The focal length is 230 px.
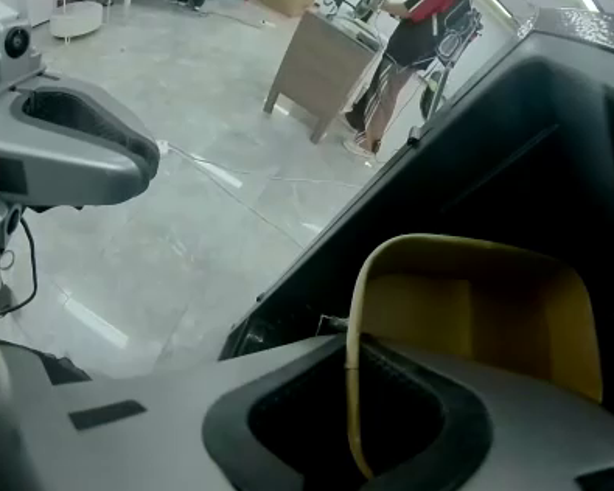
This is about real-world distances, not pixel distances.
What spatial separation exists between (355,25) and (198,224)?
1.573 meters

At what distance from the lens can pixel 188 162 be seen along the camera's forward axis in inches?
44.26

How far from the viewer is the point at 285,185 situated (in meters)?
1.328

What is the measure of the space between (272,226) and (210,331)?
558mm

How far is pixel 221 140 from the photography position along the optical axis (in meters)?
1.270

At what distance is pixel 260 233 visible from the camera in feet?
3.714

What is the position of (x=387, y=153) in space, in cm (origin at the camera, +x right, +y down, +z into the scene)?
(73.5, -87.0, 199.8)

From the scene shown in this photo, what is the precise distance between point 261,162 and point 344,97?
2.107 ft

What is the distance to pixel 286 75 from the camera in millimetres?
1274

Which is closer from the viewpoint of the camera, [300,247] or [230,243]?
[230,243]

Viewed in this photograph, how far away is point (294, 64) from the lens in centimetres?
120.5

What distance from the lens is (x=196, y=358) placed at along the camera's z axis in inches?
31.54

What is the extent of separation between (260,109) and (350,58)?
728mm

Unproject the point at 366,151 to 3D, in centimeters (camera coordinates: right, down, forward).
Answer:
(45.1, -74.9, 172.8)

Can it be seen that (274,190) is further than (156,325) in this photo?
Yes

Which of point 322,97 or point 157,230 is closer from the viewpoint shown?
point 157,230

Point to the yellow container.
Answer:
(481, 314)

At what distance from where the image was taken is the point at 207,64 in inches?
59.52
